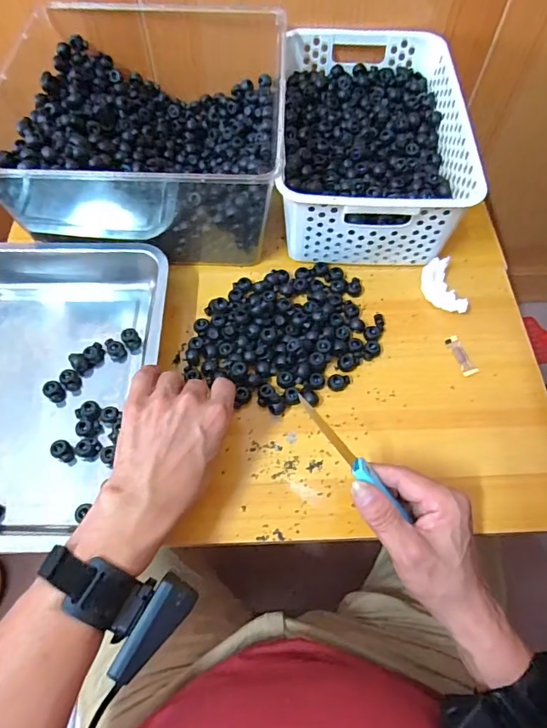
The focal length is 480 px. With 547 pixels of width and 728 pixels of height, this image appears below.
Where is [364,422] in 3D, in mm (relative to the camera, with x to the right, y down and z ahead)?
(90, 57, 469)

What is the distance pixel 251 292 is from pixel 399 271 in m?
0.180

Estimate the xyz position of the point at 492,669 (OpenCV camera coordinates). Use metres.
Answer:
(0.156, 0.218, 0.339)

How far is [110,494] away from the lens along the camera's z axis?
0.344 m

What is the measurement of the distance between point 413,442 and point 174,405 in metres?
0.235

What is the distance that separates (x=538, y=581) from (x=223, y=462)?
30.36 inches

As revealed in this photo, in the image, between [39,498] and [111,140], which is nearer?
[39,498]

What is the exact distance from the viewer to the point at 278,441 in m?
0.459

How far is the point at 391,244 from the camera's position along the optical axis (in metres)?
0.519

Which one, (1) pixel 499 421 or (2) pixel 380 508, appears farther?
(1) pixel 499 421

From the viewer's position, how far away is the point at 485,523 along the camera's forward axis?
0.425 metres

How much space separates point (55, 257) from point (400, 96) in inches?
18.51

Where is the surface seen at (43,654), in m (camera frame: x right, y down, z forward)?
(-0.136, 0.172, 0.281)

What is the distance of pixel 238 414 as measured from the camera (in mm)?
475

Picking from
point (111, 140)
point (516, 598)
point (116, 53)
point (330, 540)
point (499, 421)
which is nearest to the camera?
point (330, 540)

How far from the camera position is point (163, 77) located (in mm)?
653

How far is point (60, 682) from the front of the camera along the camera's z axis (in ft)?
0.938

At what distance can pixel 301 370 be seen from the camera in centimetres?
47.8

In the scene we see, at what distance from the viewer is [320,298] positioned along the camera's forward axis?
1.725 ft

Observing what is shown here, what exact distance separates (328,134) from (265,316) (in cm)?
24.3

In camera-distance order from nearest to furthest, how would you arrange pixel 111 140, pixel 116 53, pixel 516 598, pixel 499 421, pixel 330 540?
pixel 330 540 → pixel 499 421 → pixel 111 140 → pixel 116 53 → pixel 516 598

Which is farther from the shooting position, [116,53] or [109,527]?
[116,53]

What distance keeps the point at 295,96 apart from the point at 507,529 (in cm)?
54.8
